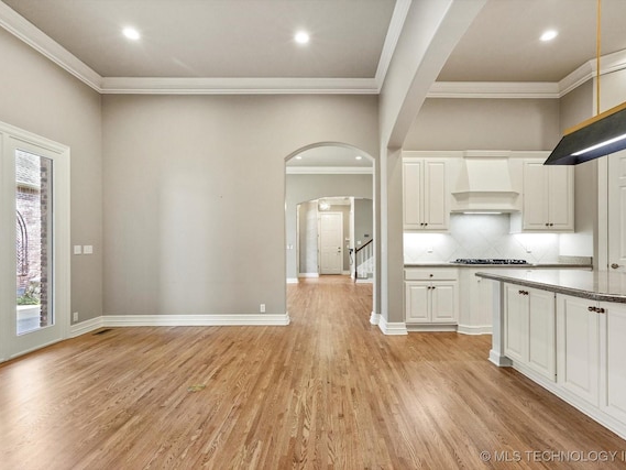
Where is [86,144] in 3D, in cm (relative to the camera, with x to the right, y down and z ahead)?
(-328, -131, 501)

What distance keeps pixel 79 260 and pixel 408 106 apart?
190 inches

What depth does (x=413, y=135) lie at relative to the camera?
5031mm

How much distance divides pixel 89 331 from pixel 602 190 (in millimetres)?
7309

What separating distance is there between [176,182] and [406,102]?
11.9 ft

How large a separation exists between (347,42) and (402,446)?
4.22 meters

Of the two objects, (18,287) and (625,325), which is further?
(18,287)

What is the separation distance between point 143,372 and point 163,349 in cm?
72

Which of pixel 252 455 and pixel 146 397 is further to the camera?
pixel 146 397

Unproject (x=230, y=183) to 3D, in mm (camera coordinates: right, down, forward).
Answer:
(-1271, -805, 5252)

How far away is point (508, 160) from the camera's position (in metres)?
4.77

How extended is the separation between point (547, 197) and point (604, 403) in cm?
344

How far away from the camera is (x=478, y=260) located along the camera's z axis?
4982 millimetres

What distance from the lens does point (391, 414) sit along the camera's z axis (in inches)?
97.0

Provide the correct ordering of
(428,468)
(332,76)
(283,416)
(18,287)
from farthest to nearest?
(332,76) > (18,287) > (283,416) > (428,468)

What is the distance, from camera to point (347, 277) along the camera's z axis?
12.0m

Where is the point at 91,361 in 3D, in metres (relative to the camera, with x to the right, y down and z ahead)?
(-2.39, 1.37, 3.73)

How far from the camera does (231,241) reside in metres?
5.24

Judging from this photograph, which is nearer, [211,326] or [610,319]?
[610,319]

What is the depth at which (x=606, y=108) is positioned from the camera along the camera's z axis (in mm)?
4125

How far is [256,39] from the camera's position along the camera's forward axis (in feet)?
13.4

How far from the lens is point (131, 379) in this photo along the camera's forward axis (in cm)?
322

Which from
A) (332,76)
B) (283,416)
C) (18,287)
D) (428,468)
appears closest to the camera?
(428,468)
